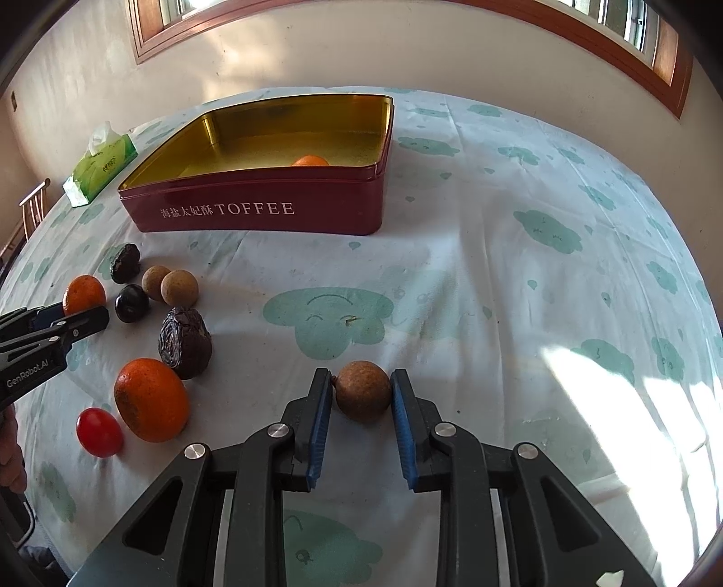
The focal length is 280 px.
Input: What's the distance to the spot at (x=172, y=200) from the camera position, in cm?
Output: Depth: 16.6 centimeters.
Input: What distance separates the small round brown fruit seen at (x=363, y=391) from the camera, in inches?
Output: Somewhere near 4.2 inches.
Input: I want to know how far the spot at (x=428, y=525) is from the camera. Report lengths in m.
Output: 0.090 meters.
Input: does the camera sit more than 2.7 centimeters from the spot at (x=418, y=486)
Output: Yes.
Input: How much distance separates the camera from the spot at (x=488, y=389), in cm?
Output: Its depth is about 12.2 centimeters.
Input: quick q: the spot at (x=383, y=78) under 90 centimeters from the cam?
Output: Yes.
